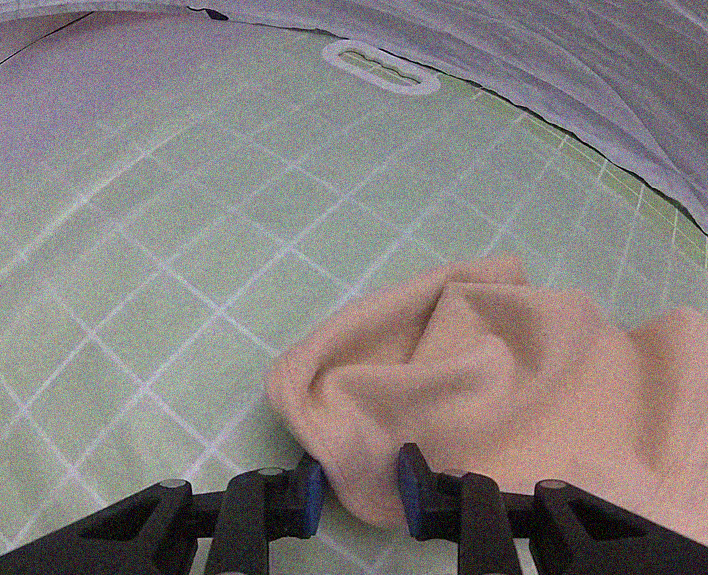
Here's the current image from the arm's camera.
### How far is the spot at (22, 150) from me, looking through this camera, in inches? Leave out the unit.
9.1

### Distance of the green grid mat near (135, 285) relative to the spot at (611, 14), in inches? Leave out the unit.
14.9

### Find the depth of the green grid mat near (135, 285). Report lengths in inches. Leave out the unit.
7.4

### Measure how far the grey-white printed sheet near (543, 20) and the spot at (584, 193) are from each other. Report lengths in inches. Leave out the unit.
6.1

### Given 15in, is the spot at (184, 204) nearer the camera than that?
yes

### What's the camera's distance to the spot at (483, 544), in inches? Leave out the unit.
2.6

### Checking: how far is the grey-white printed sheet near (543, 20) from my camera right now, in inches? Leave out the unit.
11.7

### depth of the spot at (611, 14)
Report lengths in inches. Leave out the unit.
10.4

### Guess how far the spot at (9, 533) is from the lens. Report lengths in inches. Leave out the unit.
4.7

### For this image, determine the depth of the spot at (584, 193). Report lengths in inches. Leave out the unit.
11.1

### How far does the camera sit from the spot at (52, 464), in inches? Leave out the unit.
5.5

